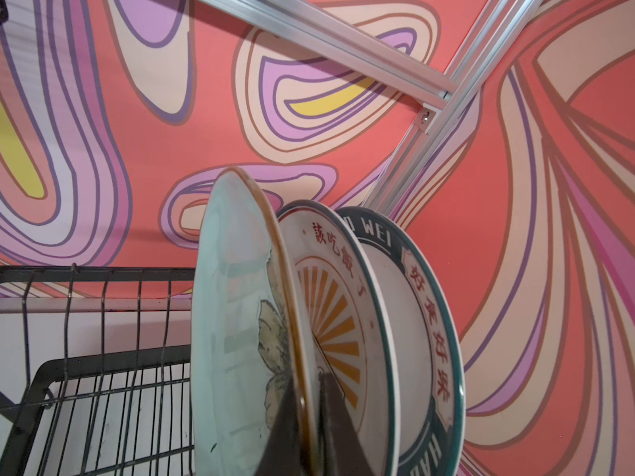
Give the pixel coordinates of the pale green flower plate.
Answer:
(238, 329)

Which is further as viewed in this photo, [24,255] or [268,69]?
[24,255]

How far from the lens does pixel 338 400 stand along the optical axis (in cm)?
7.9

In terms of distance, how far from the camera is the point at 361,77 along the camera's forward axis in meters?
0.325

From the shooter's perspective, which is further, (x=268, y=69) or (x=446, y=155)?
(x=446, y=155)

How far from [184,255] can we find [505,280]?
449 millimetres

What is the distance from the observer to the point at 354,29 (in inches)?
10.25

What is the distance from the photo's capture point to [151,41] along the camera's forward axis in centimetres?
25.3

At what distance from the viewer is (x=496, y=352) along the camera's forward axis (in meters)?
0.277

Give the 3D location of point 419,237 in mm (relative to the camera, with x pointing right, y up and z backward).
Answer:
(146, 0, -386)

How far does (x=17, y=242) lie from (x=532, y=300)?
624mm

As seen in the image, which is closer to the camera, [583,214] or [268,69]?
[583,214]

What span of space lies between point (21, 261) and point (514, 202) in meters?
0.641

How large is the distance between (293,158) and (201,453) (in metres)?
0.317

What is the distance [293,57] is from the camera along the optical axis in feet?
0.959

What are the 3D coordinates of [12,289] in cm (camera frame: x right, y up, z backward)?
(-46.7, -7.4, -39.2)

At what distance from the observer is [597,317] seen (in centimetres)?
21.5

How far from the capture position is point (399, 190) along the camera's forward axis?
1.370 feet
